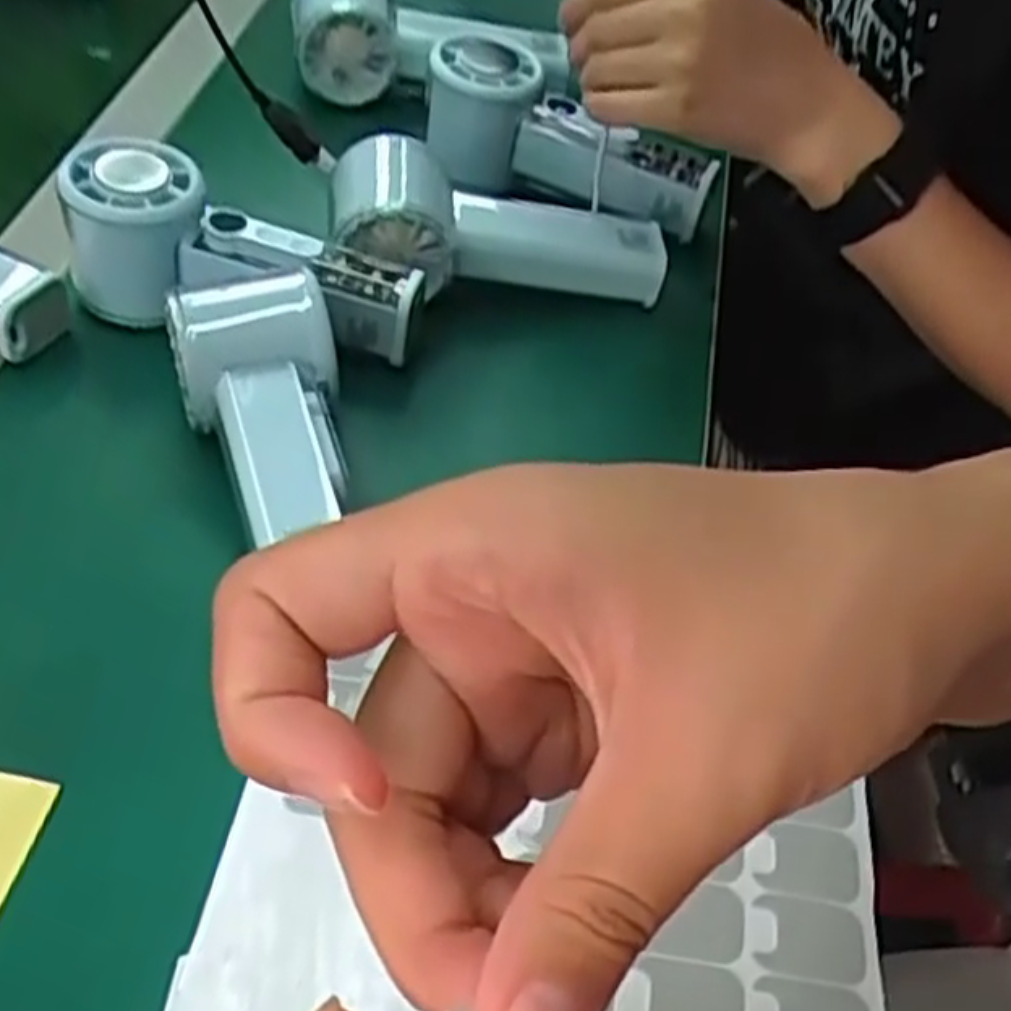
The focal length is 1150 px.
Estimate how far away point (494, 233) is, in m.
0.502
